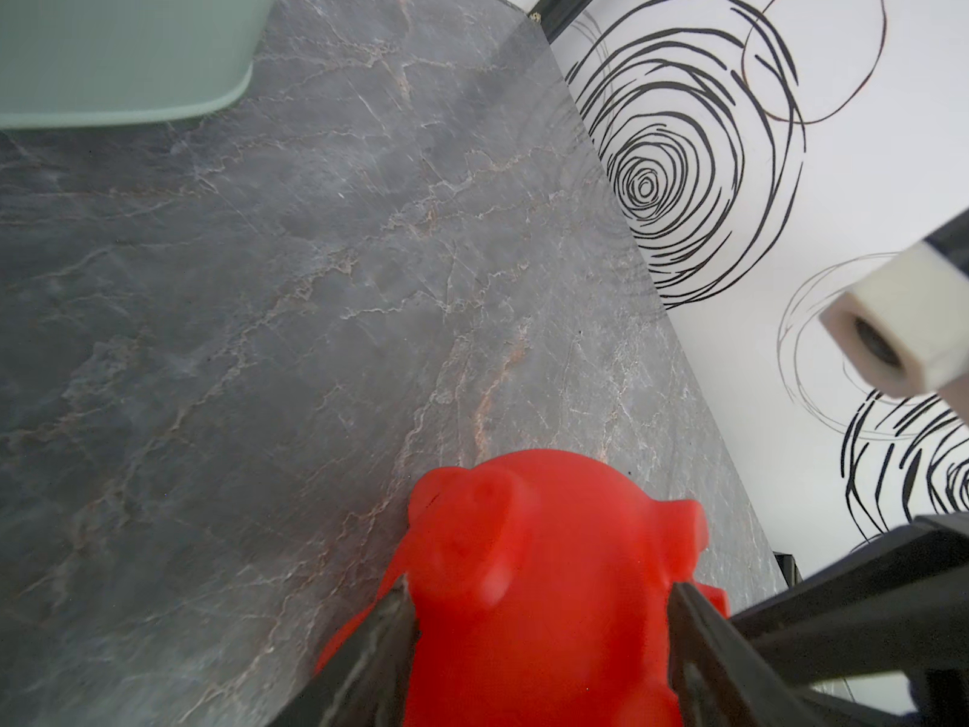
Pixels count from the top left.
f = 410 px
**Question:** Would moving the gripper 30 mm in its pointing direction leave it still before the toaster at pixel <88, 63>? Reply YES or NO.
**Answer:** YES.

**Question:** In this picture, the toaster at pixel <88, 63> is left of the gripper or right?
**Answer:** Left.

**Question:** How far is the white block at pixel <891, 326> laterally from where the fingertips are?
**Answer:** Right by 87 mm.

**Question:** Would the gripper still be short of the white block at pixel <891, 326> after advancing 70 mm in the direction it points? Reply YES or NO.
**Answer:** NO.

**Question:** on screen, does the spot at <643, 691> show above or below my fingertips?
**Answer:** Below.

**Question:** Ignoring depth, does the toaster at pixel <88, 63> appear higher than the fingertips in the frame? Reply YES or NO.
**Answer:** YES.

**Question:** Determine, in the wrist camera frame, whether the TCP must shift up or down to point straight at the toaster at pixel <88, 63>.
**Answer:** Up.

